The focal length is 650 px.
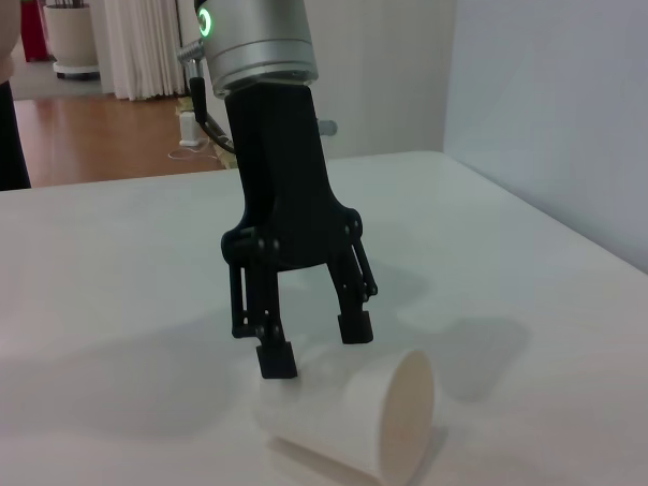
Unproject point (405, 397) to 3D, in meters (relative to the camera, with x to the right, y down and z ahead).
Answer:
(0.039, 0.074, 0.309)

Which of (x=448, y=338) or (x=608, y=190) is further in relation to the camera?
(x=608, y=190)

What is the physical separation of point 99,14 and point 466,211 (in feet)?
10.466

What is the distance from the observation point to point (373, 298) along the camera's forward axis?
1.570 ft

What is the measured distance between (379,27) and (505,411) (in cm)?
89.3

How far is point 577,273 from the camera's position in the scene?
0.525m

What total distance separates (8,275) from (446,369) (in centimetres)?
33.1

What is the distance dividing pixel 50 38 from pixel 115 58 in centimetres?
48.6

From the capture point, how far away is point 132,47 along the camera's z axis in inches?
131.85

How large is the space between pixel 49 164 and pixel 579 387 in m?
2.511

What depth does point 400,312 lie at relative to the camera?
1.521ft

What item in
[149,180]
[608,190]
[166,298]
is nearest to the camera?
[166,298]

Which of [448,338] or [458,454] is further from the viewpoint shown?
[448,338]

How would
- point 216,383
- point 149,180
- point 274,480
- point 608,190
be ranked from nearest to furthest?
point 274,480
point 216,383
point 608,190
point 149,180

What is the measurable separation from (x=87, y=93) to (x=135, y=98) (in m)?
0.279

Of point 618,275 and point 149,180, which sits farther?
point 149,180

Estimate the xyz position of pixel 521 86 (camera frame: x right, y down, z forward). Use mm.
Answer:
(196, -155, 646)

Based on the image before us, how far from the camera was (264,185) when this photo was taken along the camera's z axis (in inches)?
11.78

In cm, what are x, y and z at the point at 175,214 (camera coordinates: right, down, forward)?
(-13.7, -2.7, 60.5)

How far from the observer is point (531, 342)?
435 mm

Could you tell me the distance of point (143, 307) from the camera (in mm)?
461

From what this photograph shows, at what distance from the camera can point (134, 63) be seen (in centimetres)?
338.6

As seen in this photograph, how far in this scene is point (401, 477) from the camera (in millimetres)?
314
